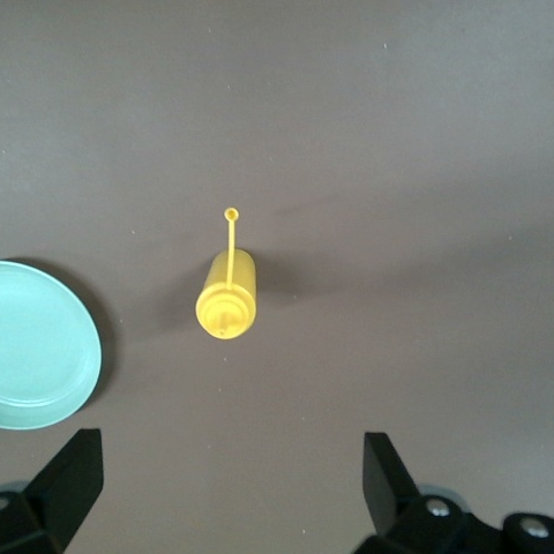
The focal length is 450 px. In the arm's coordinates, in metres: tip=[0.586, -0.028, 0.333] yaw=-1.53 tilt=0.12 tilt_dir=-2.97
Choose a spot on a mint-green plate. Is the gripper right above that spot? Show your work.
Mint-green plate: pixel (7, 346)
Spot straight below the gripper: (245, 298)
Error right in the image ≈ -0.275 m
Error up in the image ≈ -0.091 m
Image right, in the arm's axes = (cos(yaw), sin(yaw)) = (cos(-1.53), sin(-1.53)) = (0.041, -0.999)
Image up, in the arm's axes = (-sin(yaw), cos(yaw)) = (0.999, 0.041)
Move = error right × image right + error up × image up = -0.275 × (0.041, -0.999) + (-0.091) × (0.999, 0.041) = (-0.102, 0.271) m
New position = tip + move = (0.586, -0.028) + (-0.102, 0.271) = (0.484, 0.243) m
Distance to move = √((-0.102)² + 0.271²) = 0.290 m
Lined up (within 0.02 m)? 0.290 ≥ 0.02, so no
